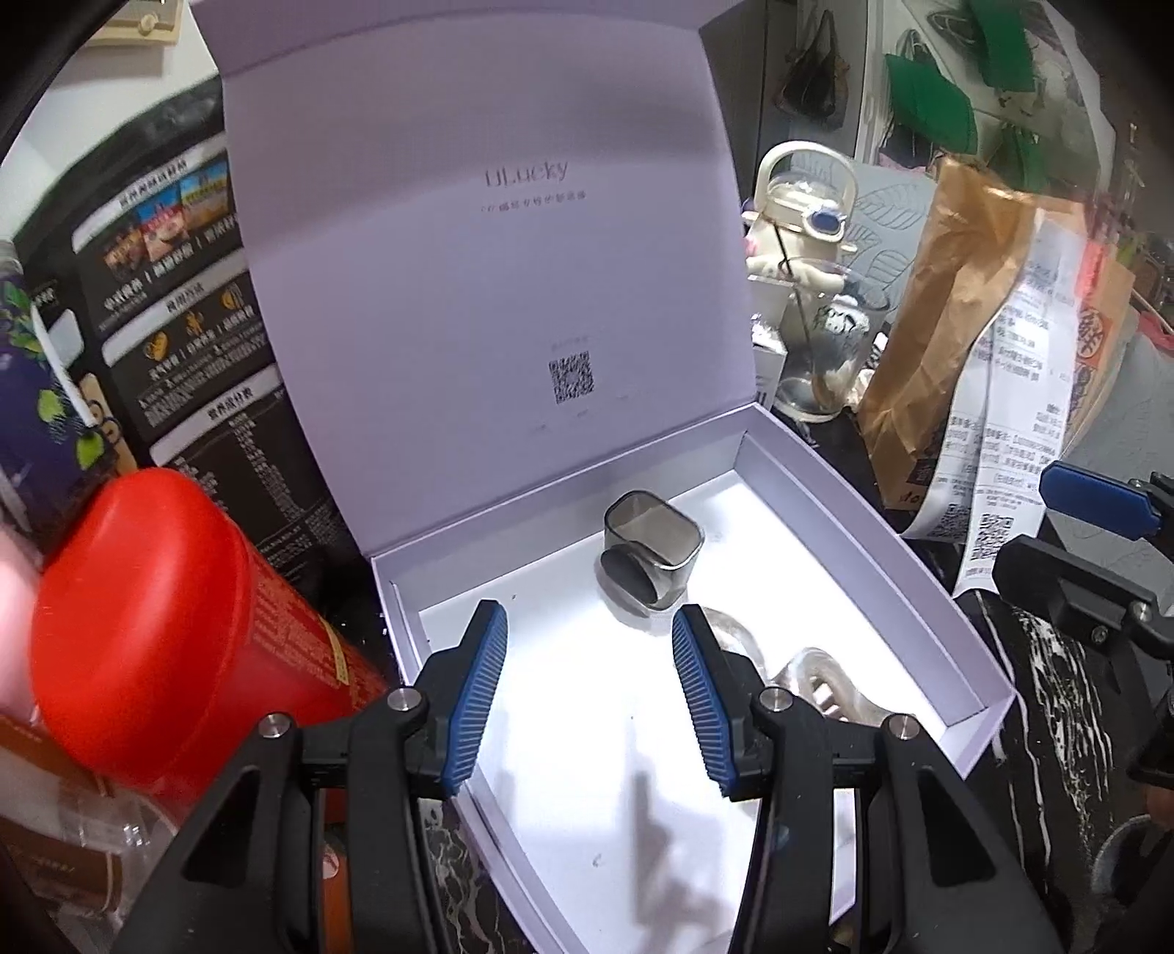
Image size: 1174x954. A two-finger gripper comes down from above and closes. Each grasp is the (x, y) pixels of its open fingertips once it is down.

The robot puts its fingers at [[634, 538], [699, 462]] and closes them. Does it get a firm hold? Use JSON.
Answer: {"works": false, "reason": "finger_hits_object"}

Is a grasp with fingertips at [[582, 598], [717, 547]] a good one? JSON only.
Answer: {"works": true}

